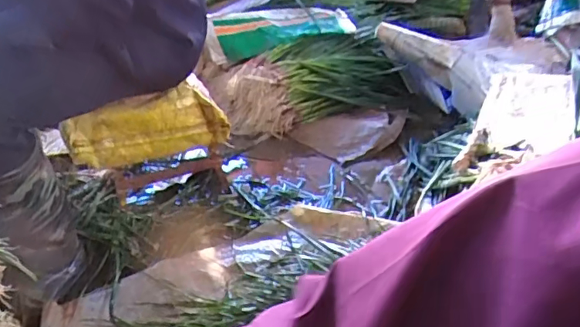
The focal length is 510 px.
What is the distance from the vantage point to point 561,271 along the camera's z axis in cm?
20.1

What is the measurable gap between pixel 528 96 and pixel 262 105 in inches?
30.96

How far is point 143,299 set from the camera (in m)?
1.039

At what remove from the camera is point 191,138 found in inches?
44.97

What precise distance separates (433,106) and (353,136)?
400mm

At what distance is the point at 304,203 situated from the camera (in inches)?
50.63

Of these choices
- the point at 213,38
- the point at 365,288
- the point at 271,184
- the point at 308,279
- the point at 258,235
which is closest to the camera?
the point at 365,288

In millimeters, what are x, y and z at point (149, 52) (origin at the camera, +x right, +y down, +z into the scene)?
(-283, -222, 1026)

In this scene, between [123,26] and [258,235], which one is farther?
[258,235]

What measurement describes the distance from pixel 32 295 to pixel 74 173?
35.3cm

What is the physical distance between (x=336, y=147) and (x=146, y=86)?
2.058ft

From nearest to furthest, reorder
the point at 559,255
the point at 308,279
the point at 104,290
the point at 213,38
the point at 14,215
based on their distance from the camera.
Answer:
the point at 559,255, the point at 308,279, the point at 14,215, the point at 104,290, the point at 213,38

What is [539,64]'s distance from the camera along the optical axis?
5.821 ft

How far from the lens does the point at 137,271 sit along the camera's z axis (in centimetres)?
111.7

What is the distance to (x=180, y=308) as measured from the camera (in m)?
1.018

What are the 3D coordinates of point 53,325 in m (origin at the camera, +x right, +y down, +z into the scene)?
(-0.444, 0.305, 0.962)

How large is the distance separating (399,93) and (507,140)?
705 millimetres

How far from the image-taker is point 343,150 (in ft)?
4.850

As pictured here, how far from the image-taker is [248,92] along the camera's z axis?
64.27 inches

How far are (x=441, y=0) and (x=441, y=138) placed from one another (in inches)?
38.38

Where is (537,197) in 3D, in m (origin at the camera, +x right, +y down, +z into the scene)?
(0.105, 0.015, 0.218)

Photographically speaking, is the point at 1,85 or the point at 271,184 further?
the point at 271,184

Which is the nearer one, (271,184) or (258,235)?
(258,235)
